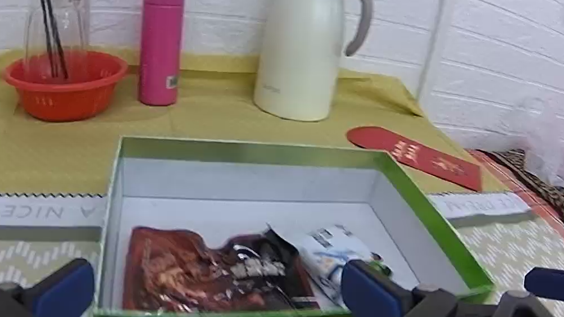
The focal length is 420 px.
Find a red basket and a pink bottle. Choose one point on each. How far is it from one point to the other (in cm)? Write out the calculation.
Red basket: at (67, 90), depth: about 50.6 cm
Pink bottle: at (160, 40), depth: about 60.1 cm
Gap in the image plane: about 13.9 cm
Depth gap = 60.1 - 50.6 = 9.5 cm
Distance = sqrt(gap in the image plane^2 + depth gap^2) = sqrt(13.9^2 + 9.5^2) = 16.8 cm
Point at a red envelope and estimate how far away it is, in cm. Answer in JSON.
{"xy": [418, 154], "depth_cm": 60.8}
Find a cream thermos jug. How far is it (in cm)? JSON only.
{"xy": [303, 42], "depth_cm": 61.4}
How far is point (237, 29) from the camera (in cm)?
70.3
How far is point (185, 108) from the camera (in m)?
0.646
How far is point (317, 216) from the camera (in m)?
0.430
